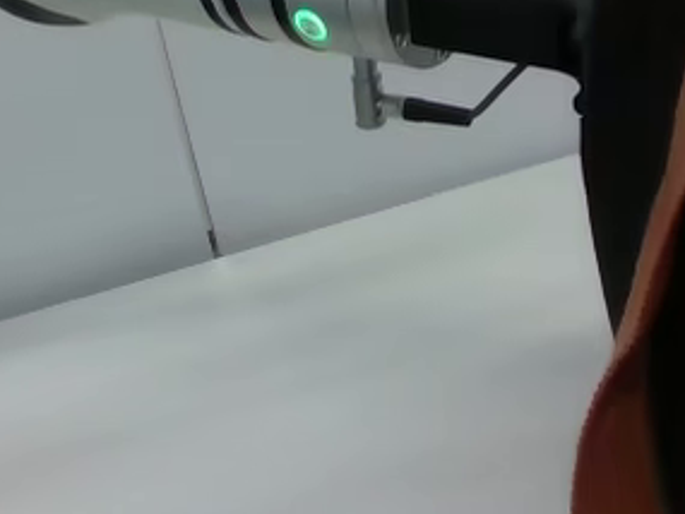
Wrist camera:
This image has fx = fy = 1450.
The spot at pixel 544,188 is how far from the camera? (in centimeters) It's roughly 83.8 cm from the lens.
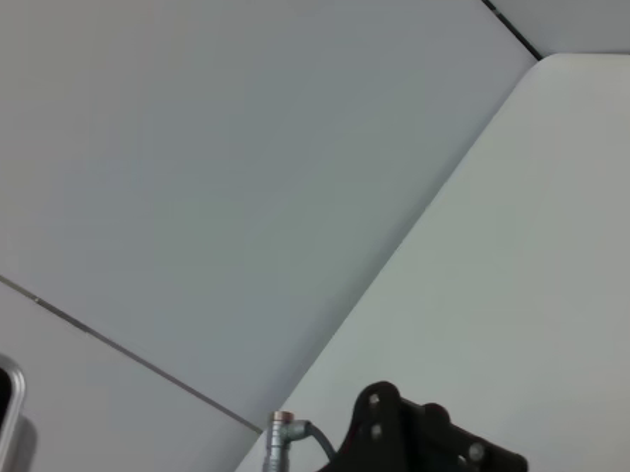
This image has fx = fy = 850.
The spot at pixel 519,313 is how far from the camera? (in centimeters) It's roughly 55.6 cm from the lens.
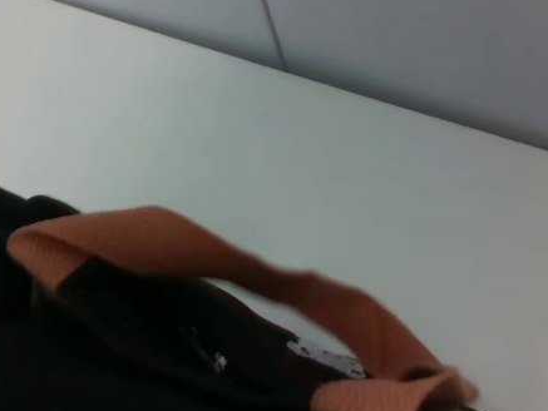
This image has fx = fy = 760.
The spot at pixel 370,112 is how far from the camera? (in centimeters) It's roughly 50.3 cm from the lens.
